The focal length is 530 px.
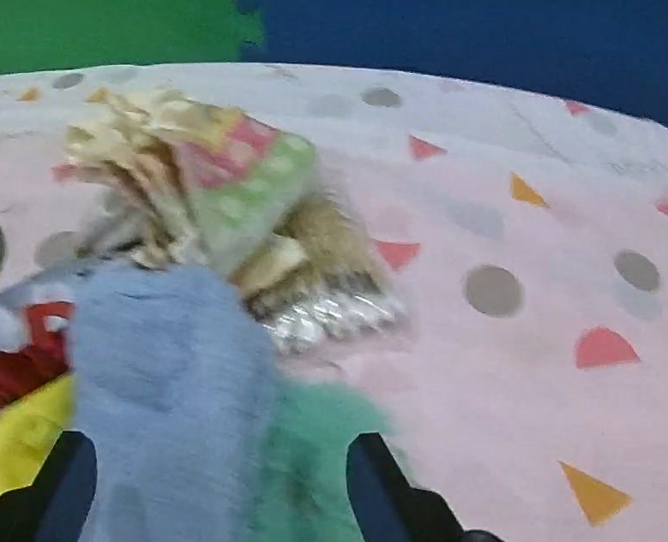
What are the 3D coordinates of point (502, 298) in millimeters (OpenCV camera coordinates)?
(84, 13, 252)

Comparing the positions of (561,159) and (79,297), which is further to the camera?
(561,159)

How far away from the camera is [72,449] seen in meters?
0.095

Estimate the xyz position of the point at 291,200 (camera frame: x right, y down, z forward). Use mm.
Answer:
(-20, -34, 256)

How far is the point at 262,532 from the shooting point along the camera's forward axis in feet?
0.472

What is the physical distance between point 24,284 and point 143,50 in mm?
332

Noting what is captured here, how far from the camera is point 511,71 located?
0.416 metres

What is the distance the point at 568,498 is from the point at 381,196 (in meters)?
0.192

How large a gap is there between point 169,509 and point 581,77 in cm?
45.0

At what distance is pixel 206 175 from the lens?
0.215 m

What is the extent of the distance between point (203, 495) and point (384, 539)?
59 millimetres

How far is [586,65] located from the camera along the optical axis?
397 millimetres

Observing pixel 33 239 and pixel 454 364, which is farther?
pixel 33 239

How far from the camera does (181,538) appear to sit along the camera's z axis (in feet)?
0.394

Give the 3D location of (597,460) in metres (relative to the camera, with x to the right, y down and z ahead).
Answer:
(0.113, 0.074, 0.190)

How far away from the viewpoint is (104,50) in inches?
17.68

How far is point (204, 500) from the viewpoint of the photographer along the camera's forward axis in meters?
0.127

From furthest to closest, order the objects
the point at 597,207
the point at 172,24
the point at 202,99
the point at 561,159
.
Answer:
the point at 172,24 → the point at 202,99 → the point at 561,159 → the point at 597,207

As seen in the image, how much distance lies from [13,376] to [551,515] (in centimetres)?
21.1

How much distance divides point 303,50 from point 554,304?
0.316 m

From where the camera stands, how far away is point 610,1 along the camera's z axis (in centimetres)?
35.7

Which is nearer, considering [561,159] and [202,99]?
[561,159]

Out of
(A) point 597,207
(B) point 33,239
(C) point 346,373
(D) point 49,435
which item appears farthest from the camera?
(A) point 597,207
